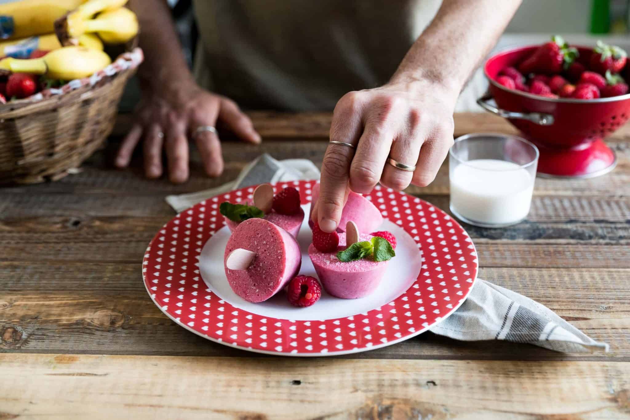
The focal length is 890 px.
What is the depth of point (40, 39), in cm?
85.8
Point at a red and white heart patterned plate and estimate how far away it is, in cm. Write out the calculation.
Pixel: (329, 319)
Endpoints: (147, 286), (475, 276)
Apparent size = √((475 - 147)² + (286 - 276)²) = 328 px
Actual size ≈ 24.7 cm
Distance from the camera = focal length × actual size / apparent size = 890 × 24.7 / 328 = 67.0 cm
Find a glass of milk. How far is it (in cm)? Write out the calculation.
Pixel: (491, 179)
Endpoints: (484, 227), (499, 134)
Apparent size = √((499 - 484)² + (227 - 134)²) = 94 px
Actual size ≈ 8.2 cm
Distance from the camera = focal length × actual size / apparent size = 890 × 8.2 / 94 = 77.6 cm
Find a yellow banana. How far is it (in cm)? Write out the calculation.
Pixel: (100, 25)
Endpoints: (55, 31), (137, 23)
Apparent size = √((137 - 55)² + (31 - 23)²) = 82 px
Actual size ≈ 7.9 cm
Distance from the camera = focal length × actual size / apparent size = 890 × 7.9 / 82 = 85.7 cm
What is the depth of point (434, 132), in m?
0.676
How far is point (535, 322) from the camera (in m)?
0.628
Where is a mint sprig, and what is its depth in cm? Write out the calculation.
Pixel: (368, 251)
Endpoints: (337, 254), (393, 248)
Apparent size = √((393 - 337)² + (254 - 248)²) = 56 px
Actual size ≈ 4.2 cm
Distance from the camera = focal length × actual size / apparent size = 890 × 4.2 / 56 = 66.8 cm
